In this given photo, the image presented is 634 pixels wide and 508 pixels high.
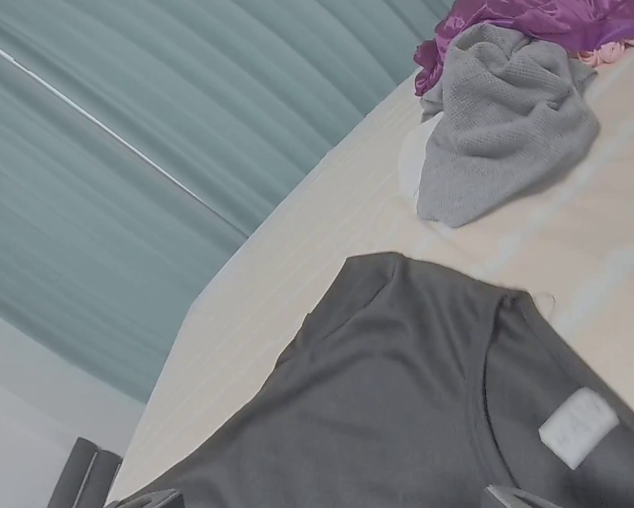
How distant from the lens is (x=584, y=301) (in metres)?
0.15

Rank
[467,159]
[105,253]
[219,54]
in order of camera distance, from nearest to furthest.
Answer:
1. [467,159]
2. [219,54]
3. [105,253]

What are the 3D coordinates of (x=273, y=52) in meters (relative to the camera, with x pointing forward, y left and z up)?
(1.326, 0.184, 0.860)

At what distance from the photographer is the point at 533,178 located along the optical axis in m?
0.22

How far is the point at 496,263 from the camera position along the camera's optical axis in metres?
0.22

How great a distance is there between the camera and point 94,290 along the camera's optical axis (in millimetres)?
1788

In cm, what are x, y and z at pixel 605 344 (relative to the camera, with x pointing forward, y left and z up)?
(12.2, -14.2, -3.6)

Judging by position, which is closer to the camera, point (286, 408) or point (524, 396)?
point (524, 396)

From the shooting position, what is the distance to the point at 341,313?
30.3 centimetres

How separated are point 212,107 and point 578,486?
5.317ft

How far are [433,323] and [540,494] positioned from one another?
0.13m

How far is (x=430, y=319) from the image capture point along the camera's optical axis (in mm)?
223

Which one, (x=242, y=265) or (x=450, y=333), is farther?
(x=242, y=265)

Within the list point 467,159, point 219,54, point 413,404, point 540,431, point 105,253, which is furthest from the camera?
point 105,253

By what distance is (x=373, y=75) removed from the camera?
1.38 meters

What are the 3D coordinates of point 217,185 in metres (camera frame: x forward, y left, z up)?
(1.552, 0.466, 0.335)

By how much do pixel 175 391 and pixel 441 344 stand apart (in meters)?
0.70

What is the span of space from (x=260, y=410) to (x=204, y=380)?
0.997 ft

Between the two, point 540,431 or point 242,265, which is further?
point 242,265

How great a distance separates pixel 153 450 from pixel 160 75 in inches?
57.76

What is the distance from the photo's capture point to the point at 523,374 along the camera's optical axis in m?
0.14

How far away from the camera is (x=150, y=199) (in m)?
1.57

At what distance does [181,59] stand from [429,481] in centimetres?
165.6
